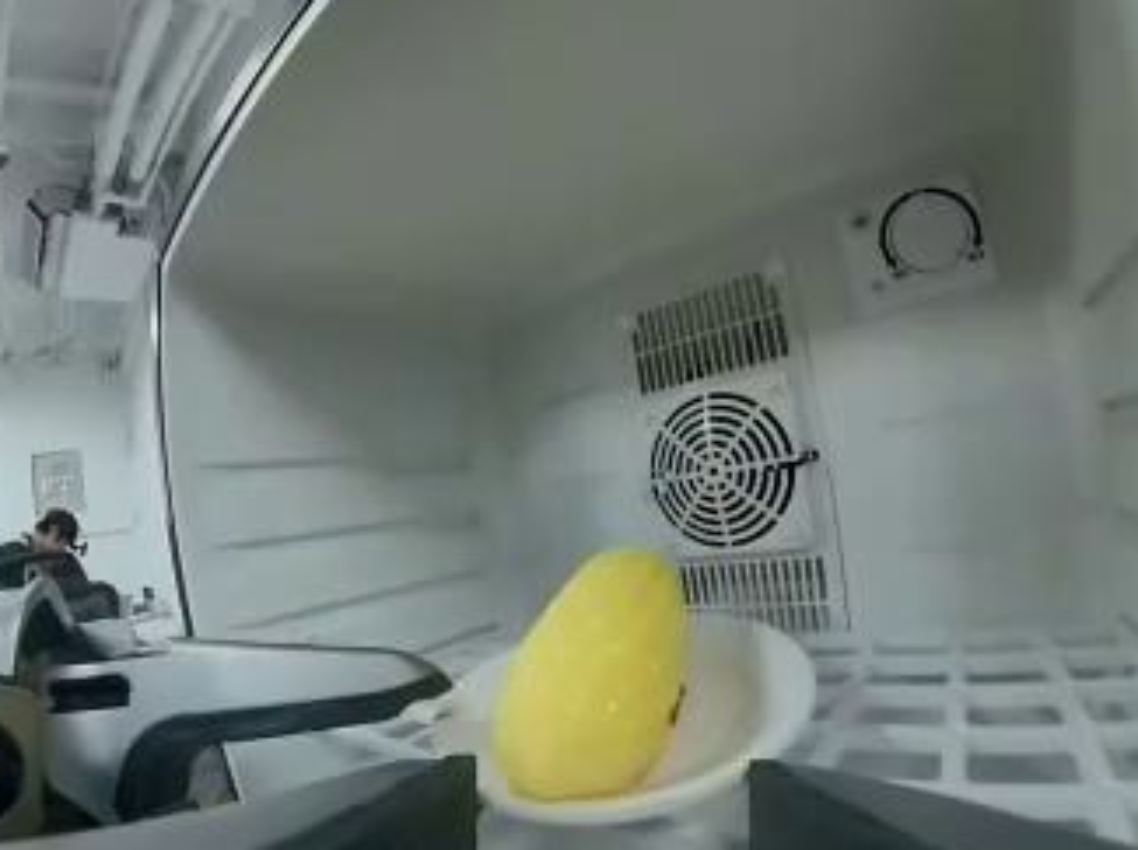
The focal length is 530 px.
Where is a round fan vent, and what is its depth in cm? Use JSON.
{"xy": [726, 463], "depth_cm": 26.8}
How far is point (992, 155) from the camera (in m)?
0.180
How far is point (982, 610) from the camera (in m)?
0.212
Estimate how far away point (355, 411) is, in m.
0.295
